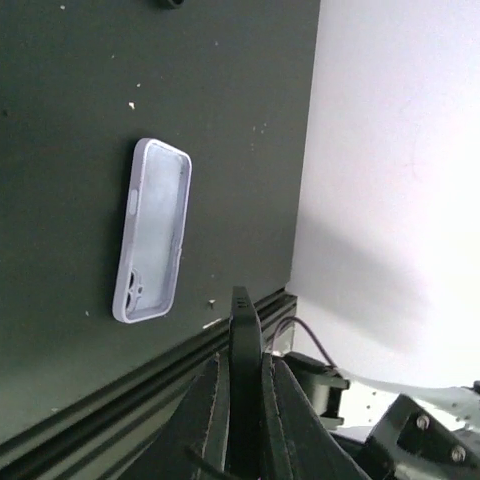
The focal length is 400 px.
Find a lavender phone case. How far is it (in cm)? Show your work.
Pixel: (153, 230)
Edge pixels: (141, 320), (165, 143)
Apparent span = √((165 - 141)² + (320 - 143)²) = 179 px
Actual span ≈ 15.4 cm
Distance from the camera = focal length · actual span / apparent span = 400 · 15.4 / 179 = 34.4 cm
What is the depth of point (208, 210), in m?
0.439
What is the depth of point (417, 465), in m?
0.172
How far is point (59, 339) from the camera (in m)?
0.269
